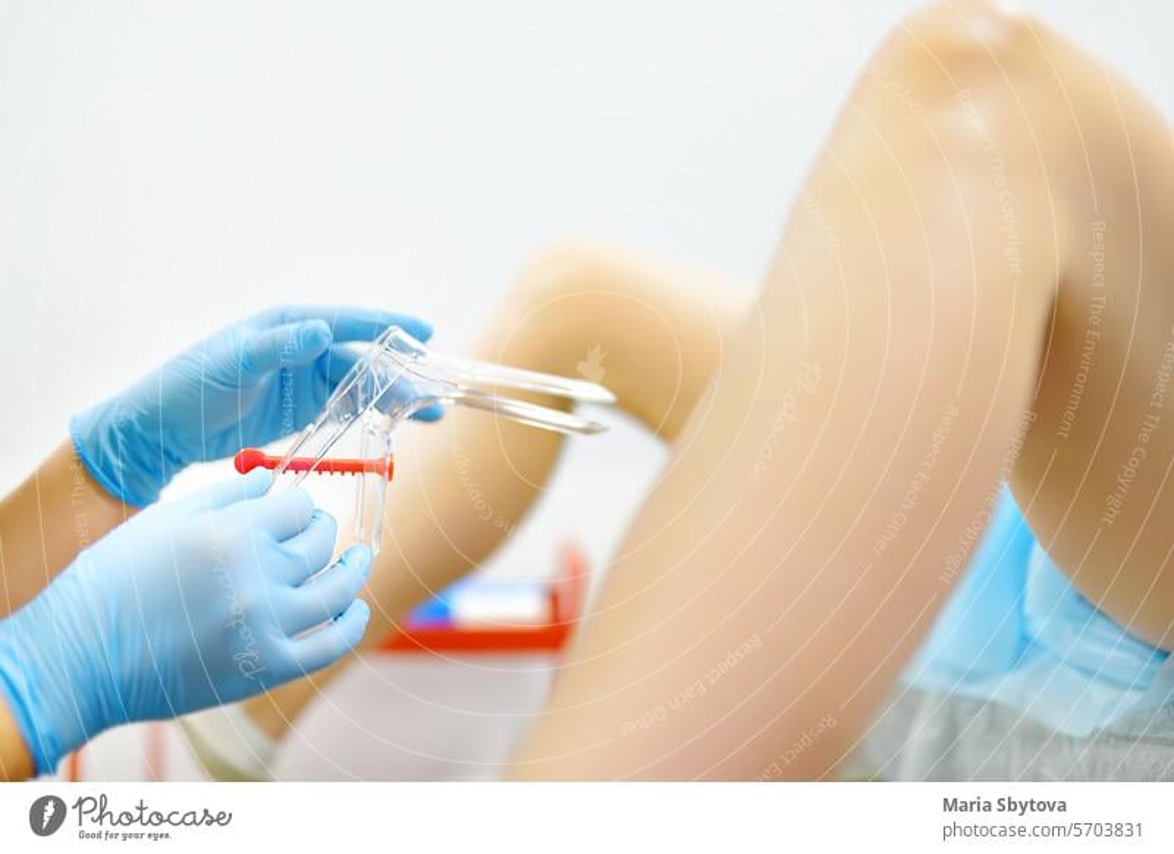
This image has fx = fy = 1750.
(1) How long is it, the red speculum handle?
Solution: 0.070 m
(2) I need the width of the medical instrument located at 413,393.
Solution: 0.103 m
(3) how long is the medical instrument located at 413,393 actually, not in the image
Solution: 0.168 m
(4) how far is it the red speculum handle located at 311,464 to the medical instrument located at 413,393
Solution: 0.062 m
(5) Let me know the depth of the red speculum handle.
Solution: 0.768 m
